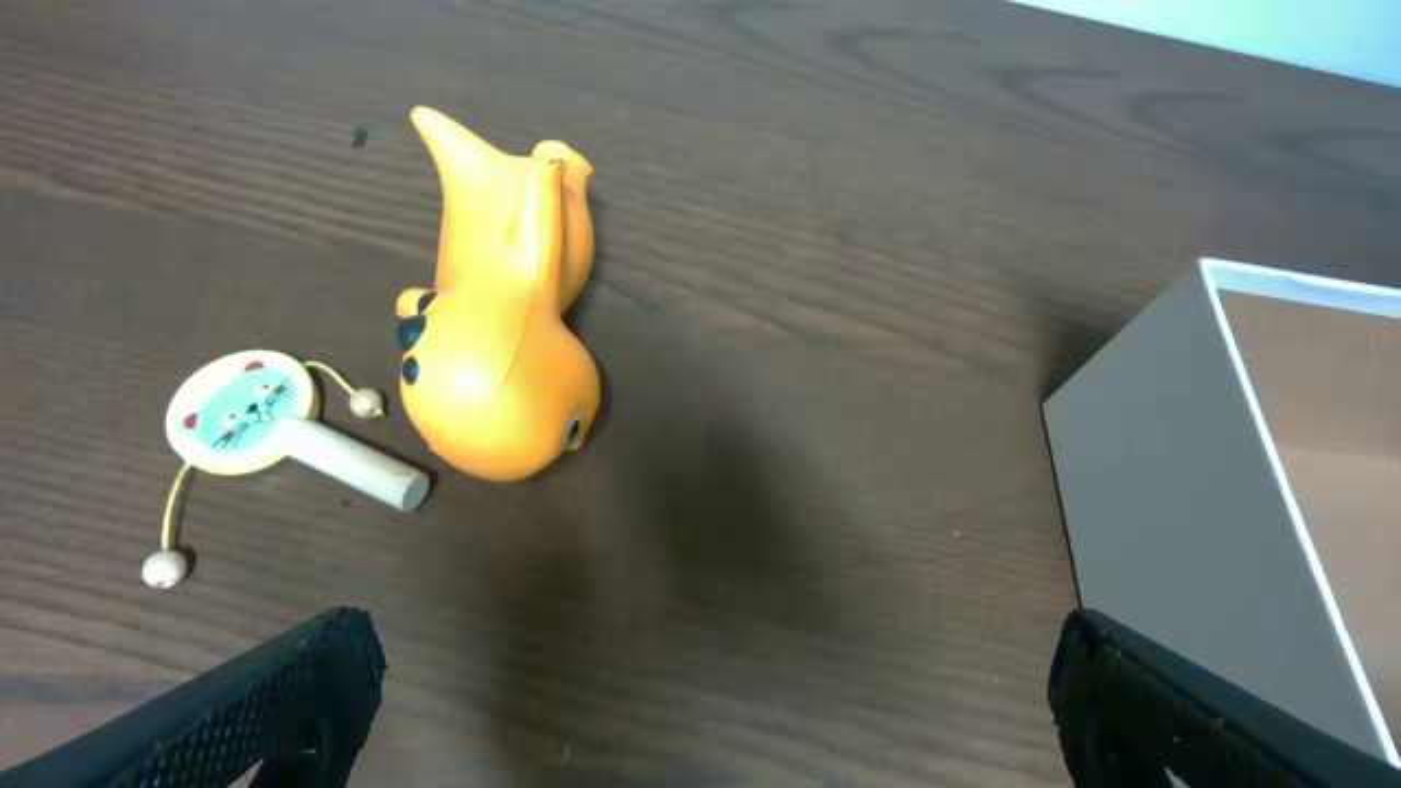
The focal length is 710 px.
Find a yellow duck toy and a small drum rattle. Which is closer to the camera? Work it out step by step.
Yellow duck toy: pixel (498, 381), depth ~ 22.3 cm
Small drum rattle: pixel (246, 406), depth ~ 26.3 cm
Comparison: 22.3 < 26.3
Closer to the camera: yellow duck toy
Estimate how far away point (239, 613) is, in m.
0.233
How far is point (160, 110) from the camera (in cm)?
34.2
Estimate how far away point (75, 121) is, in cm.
33.1
